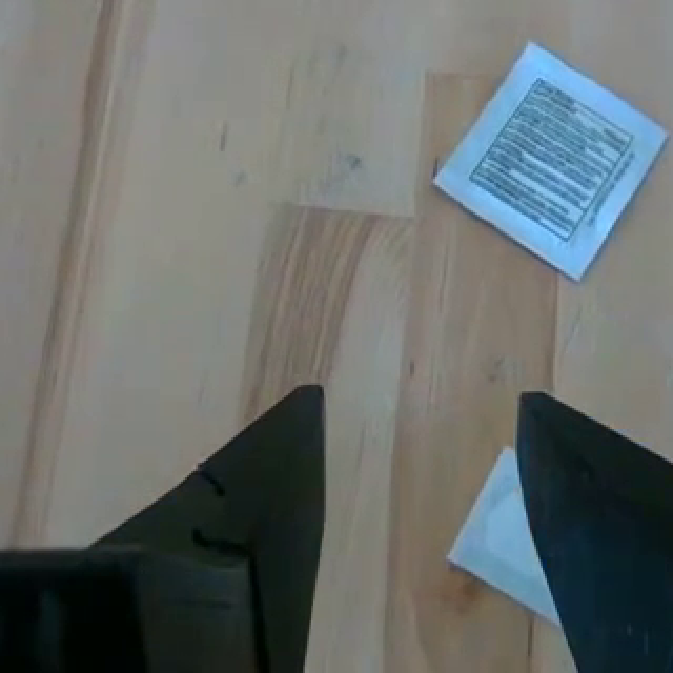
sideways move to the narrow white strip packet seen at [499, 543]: 1.0 in to the right
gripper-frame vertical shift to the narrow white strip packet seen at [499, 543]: 2.7 in down
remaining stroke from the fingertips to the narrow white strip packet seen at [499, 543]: 2.1 in
